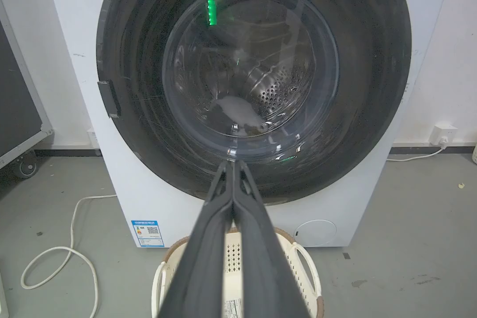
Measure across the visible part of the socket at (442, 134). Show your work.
Physical size ≈ 10.9 cm
Edges: (438, 145), (447, 124)
Size in the image = √((447 − 438)² + (145 − 124)²) = 23 px
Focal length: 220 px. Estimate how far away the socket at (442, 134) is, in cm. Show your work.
Depth = focal length × physical size ÷ size in the image = 220 × 10.9 ÷ 23 = 104.3 cm
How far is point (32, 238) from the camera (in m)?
0.672
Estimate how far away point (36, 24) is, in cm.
78.5
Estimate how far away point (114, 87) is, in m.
0.348
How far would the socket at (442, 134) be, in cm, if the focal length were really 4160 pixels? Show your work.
Depth = focal length × physical size ÷ size in the image = 4160 × 10.9 ÷ 23 = 1971.5 cm
